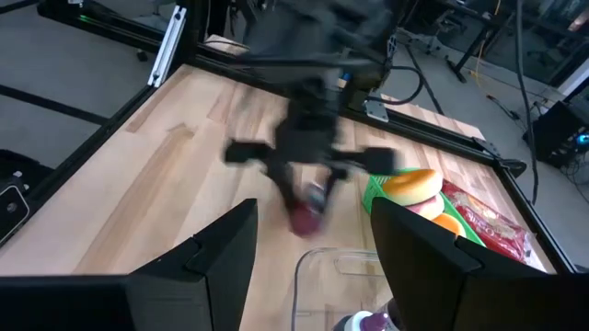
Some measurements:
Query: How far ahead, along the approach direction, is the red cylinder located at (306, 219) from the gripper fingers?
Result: About 20.0 centimeters.
